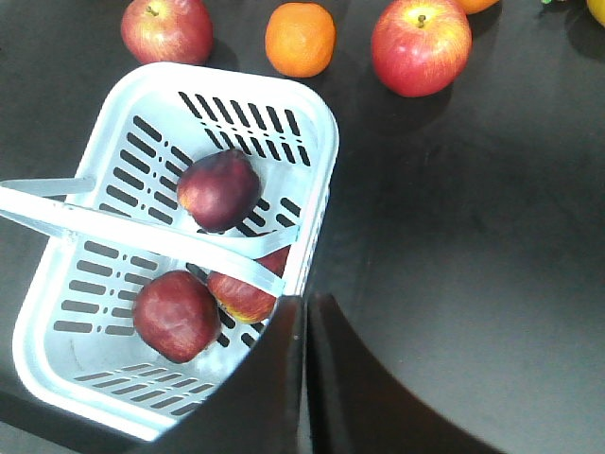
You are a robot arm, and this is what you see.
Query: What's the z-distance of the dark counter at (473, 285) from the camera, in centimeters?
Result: 44.6 centimeters
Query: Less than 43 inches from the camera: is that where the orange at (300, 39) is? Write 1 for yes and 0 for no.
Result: 1
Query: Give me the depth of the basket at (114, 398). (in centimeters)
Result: 34.9 centimeters
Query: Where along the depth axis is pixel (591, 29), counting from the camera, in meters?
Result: 0.502 meters
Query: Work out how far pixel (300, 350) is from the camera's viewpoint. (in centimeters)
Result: 9.5 centimeters
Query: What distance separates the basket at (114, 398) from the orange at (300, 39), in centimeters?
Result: 37.1 centimeters
